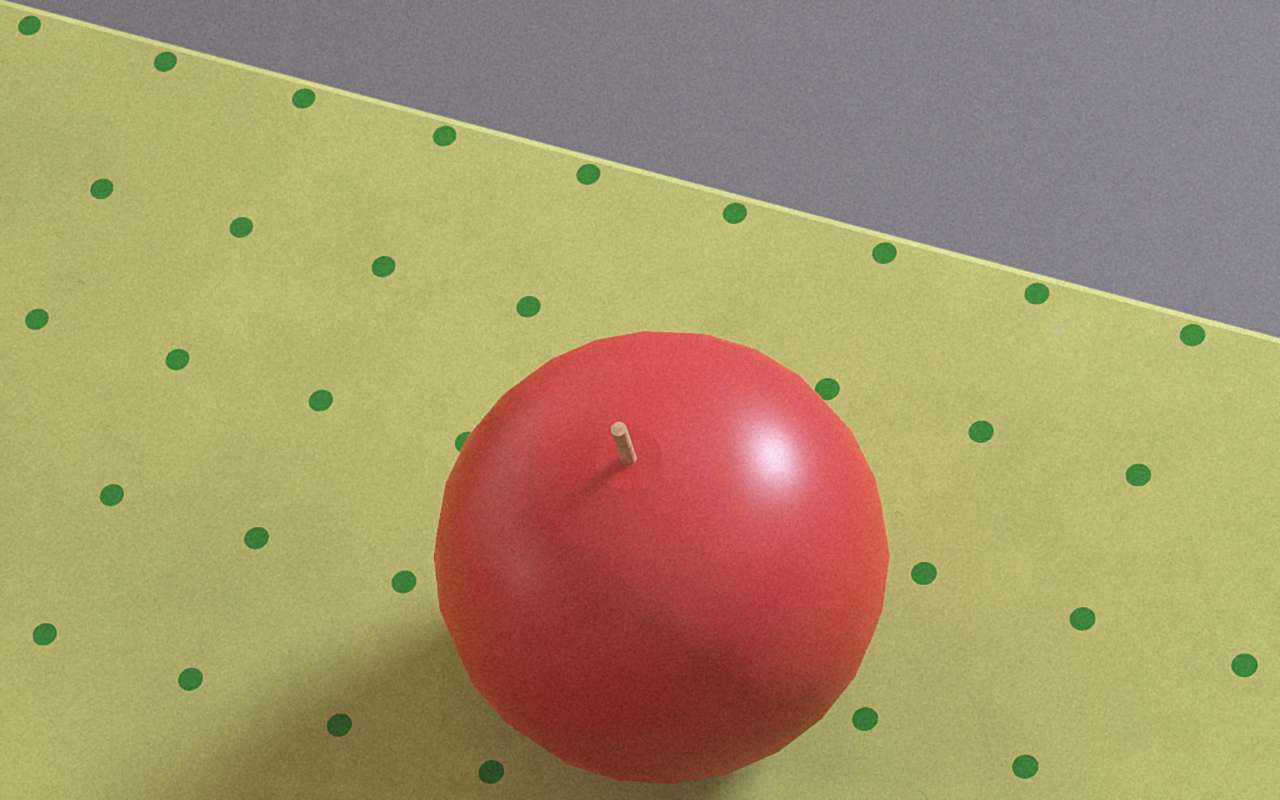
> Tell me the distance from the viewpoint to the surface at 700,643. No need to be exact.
790 mm
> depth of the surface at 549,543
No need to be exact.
793 mm
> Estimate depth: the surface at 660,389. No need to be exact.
801 mm
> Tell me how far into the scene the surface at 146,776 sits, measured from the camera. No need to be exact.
858 mm
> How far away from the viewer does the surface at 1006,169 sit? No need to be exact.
1738 mm
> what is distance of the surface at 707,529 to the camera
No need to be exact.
789 mm
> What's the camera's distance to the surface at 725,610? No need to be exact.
789 mm
